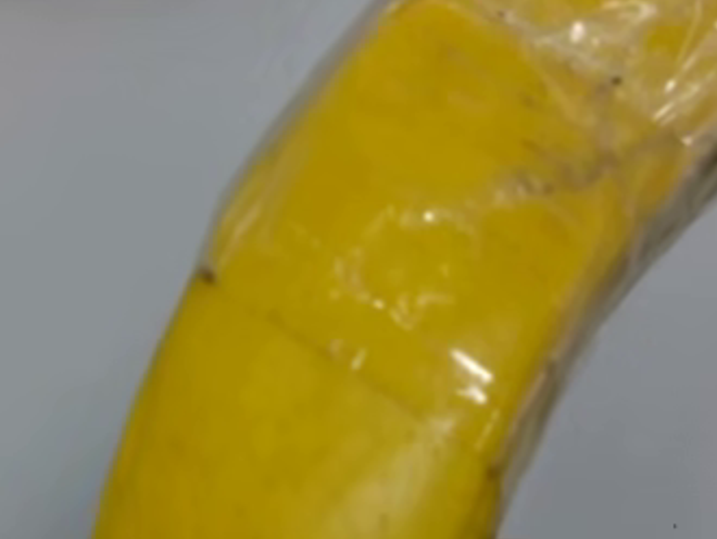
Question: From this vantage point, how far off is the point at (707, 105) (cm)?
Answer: 10.6 centimetres

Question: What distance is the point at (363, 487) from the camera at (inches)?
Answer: 3.7 inches

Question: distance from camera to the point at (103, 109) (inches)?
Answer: 12.3 inches

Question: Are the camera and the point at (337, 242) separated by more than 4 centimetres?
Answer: Yes

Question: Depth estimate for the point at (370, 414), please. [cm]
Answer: 9.5 centimetres

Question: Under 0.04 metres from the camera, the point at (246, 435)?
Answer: No

